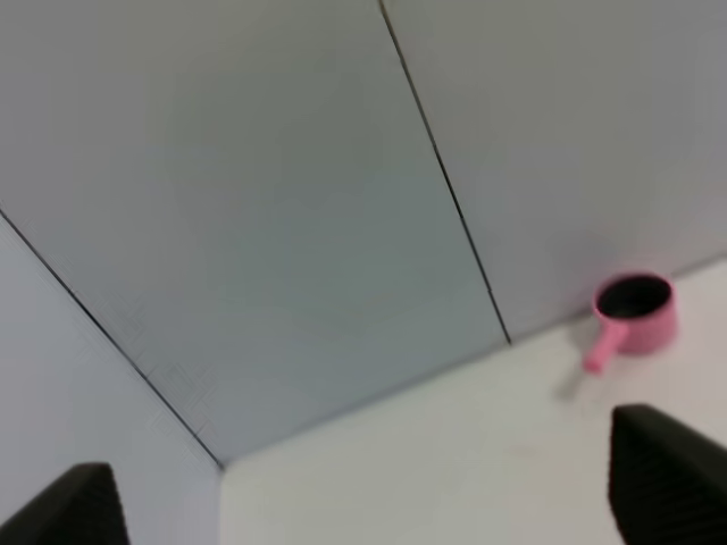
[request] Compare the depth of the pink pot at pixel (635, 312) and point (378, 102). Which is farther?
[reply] the pink pot at pixel (635, 312)
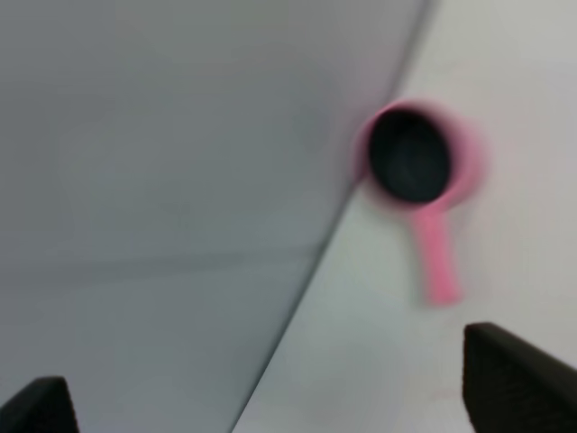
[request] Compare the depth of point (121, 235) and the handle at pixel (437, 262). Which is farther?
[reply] the handle at pixel (437, 262)
